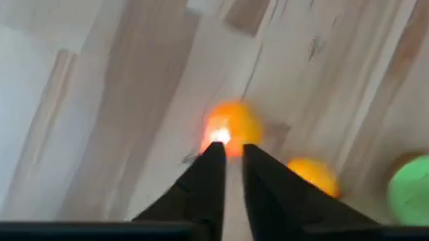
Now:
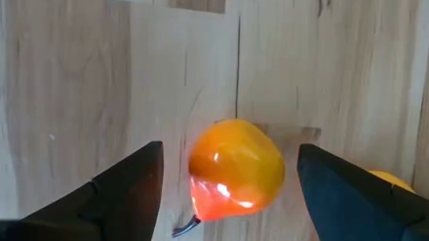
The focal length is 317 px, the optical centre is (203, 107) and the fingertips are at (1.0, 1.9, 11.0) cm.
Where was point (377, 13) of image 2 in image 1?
[347, 66]
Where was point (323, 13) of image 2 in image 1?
[313, 56]
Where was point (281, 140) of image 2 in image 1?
[265, 125]
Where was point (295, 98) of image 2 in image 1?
[281, 103]
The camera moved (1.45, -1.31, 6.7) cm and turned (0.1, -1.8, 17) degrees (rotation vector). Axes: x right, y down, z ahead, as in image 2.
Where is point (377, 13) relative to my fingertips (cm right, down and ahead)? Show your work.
Match in image 1: (347, 66)
Lens distortion: small
Corrected for the turn = (347, 66) rotated by (-0.1, 1.8, -17) degrees = (340, 24)
Parallax in x = 340 - 377 = -37 px
Pixels from centre = 340 - 203 = 137 px
Depth = (focal length × move right - pixels from centre × move ahead) / parallax = (317 × 1.45 - 137 × 6.7) / (-37) = (459.65 - 917.9) / (-37) = -458.25 / (-37) = 12.4 cm
Right of the camera = (x - centre x) × depth / focal length = (377 - 203) × 12.4 / 317 = 6.8 cm
Down from the camera = (y - centre y) × depth / focal length = (13 - 107) × 12.4 / 317 = -3.7 cm
Offset = (right, down, depth) - fingertips = (6.8, -3.7, 12.4) - (1.0, 1.9, 11.0) = (5.8, -5.6, 1.4) cm
Between the fingers? no
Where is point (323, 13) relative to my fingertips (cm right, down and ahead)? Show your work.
Match in image 1: (313, 56)
Lens distortion: small
Corrected for the turn = (313, 56) rotated by (-0.1, 1.8, -17) degrees = (304, 24)
Parallax in x = 304 - 323 = -19 px
Pixels from centre = 304 - 203 = 101 px
Depth = (focal length × move right - pixels from centre × move ahead) / parallax = (317 × 1.45 - 101 × 6.7) / (-19) = (459.65 - 676.7) / (-19) = -217.05 / (-19) = 11.4 cm
Right of the camera = (x - centre x) × depth / focal length = (323 - 203) × 11.4 / 317 = 4.3 cm
Down from the camera = (y - centre y) × depth / focal length = (13 - 107) × 11.4 / 317 = -3.4 cm
Offset = (right, down, depth) - fingertips = (4.3, -3.4, 11.4) - (1.0, 1.9, 11.0) = (3.3, -5.3, 0.4) cm
Between the fingers? no
